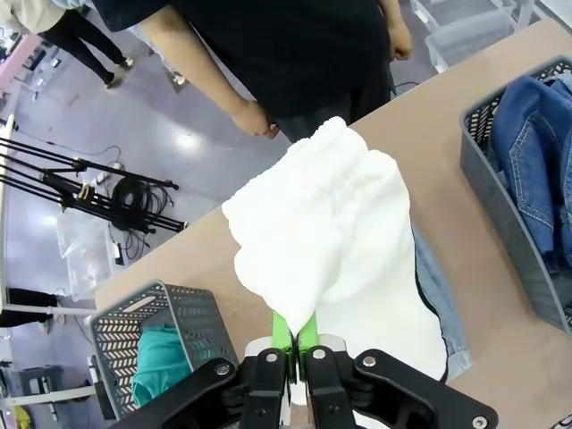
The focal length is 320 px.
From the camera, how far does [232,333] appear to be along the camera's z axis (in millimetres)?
517

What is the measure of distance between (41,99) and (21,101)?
110.4 centimetres

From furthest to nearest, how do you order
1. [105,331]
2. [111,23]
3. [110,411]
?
[110,411], [105,331], [111,23]

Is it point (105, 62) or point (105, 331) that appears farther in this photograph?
point (105, 62)

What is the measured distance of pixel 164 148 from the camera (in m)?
1.95

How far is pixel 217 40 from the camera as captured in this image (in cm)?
47.9

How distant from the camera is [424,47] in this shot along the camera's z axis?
138.6 cm

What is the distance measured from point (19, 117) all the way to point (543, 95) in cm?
559.6

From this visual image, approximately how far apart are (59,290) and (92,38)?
6.964ft

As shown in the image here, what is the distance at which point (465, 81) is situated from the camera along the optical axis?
44.5cm

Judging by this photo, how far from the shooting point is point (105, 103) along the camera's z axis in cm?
241.0

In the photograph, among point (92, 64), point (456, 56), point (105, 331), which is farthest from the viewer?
point (92, 64)

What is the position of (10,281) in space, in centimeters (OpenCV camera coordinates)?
(-324.9, 77.5, 277.1)

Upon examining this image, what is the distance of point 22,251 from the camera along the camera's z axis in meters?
2.70

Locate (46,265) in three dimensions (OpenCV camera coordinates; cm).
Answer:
(-222.3, 46.8, 240.8)

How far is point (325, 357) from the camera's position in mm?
99

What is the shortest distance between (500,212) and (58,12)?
271.0 centimetres

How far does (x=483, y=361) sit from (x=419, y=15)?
5.346 feet

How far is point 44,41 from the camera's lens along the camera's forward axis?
10.792ft

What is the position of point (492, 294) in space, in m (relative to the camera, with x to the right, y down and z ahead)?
(0.289, 0.110, 0.377)

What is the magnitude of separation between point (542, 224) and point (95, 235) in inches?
90.42

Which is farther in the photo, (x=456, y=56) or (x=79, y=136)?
(x=79, y=136)
